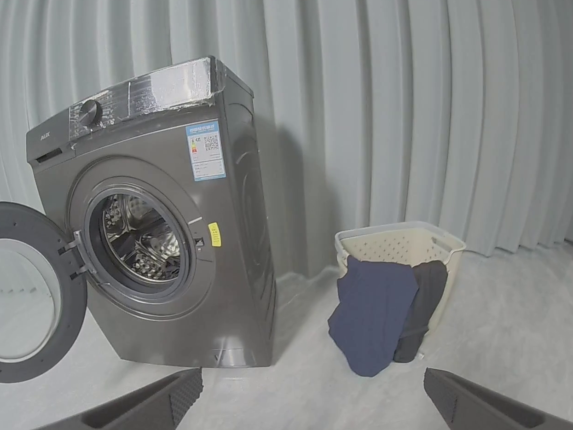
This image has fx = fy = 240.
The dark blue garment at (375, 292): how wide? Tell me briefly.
Probably around 191 mm.
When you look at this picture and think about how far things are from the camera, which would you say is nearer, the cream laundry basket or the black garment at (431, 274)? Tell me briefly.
The black garment, by the look of it.
